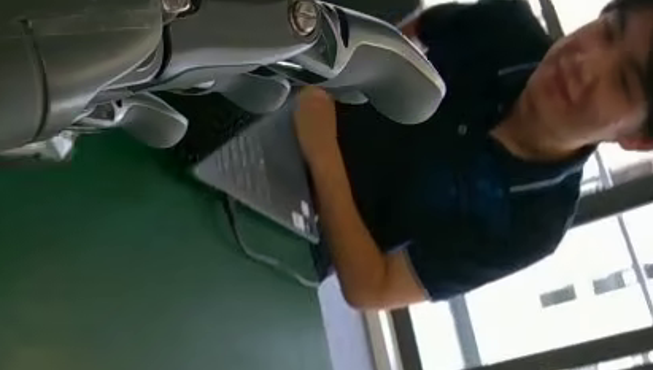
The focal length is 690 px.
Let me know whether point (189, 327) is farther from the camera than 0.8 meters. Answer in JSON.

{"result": false}

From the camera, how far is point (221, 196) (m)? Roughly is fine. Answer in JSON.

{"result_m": 0.67}

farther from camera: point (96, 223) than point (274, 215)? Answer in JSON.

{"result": false}

